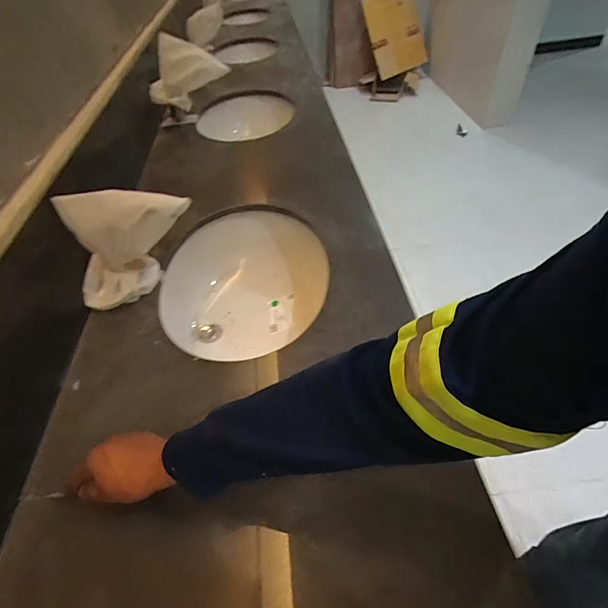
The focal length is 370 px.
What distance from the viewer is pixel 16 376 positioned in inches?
23.55

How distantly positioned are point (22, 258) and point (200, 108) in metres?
0.90

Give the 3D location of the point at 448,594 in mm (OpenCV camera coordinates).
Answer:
(153, 307, 389)

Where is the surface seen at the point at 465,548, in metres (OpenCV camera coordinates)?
(0.180, 0.273, 0.411)

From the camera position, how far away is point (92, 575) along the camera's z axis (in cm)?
40.0

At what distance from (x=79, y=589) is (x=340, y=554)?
282 mm

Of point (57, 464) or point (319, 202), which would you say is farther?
point (319, 202)

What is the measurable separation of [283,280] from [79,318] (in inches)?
17.99

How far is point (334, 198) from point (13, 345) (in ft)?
3.23

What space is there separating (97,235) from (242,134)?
907mm

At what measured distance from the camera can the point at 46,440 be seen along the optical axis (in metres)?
0.52

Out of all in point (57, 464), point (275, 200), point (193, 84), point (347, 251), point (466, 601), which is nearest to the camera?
point (466, 601)

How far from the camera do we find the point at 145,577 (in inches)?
15.75

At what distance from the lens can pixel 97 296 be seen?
2.227 feet

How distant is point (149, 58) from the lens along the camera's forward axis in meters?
1.08

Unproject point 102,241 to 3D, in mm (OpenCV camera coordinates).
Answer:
(-347, -108, 635)

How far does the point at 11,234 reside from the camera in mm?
517

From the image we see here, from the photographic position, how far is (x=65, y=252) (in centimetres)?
69.5

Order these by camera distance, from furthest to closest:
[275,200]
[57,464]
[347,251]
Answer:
1. [275,200]
2. [347,251]
3. [57,464]

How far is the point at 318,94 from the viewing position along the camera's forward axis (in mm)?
1227

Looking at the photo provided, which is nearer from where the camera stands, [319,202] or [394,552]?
[394,552]

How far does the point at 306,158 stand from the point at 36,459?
1024 mm
